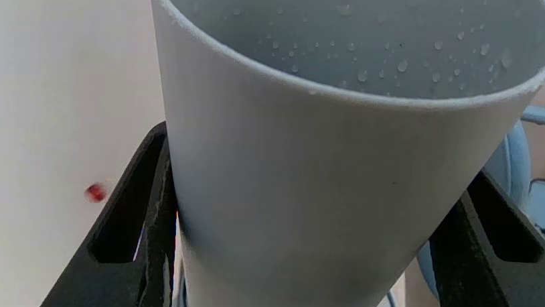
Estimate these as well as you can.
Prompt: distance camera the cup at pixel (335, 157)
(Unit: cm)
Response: 6.8

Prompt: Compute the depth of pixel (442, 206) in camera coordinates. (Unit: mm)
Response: 84

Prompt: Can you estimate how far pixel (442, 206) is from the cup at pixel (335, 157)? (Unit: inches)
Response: 1.2

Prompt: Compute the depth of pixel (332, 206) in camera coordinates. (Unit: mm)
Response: 76

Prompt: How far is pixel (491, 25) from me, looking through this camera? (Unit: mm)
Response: 96

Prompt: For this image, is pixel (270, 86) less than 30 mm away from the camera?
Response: no

